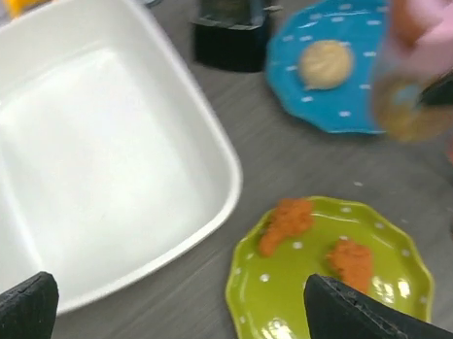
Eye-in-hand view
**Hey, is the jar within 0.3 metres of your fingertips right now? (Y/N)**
Y.

